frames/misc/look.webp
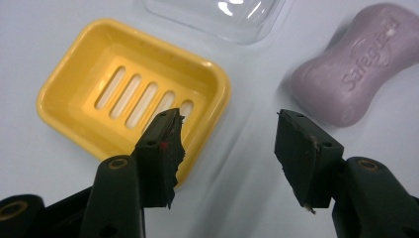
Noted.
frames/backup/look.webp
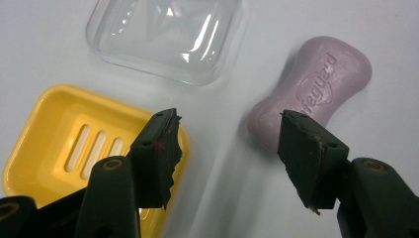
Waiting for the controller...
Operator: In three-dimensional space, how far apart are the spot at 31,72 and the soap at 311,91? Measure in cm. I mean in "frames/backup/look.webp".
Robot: 26.5cm
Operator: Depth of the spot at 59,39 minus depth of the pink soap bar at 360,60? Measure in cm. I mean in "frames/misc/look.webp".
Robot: 8.9cm
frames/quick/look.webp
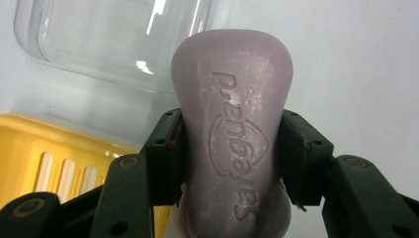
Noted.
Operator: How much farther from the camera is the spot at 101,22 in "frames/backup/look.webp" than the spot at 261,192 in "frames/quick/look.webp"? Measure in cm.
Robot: 14.6cm
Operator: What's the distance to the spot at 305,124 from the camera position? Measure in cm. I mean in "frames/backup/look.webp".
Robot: 8.5cm
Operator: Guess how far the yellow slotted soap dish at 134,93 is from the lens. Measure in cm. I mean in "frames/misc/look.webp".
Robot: 17.7cm
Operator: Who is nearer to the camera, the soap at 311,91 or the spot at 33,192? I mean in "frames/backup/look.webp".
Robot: the soap at 311,91
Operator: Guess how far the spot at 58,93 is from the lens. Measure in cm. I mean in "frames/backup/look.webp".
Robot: 16.7cm
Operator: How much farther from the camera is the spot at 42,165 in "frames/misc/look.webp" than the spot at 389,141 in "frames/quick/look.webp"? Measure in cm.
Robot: 3.3cm
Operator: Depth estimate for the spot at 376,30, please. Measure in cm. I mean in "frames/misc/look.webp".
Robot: 13.3cm
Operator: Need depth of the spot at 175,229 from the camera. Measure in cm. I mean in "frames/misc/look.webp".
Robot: 15.4cm
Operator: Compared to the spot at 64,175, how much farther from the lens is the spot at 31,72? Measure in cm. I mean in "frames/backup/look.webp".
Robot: 4.2cm
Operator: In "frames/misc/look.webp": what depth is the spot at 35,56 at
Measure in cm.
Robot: 21.9cm
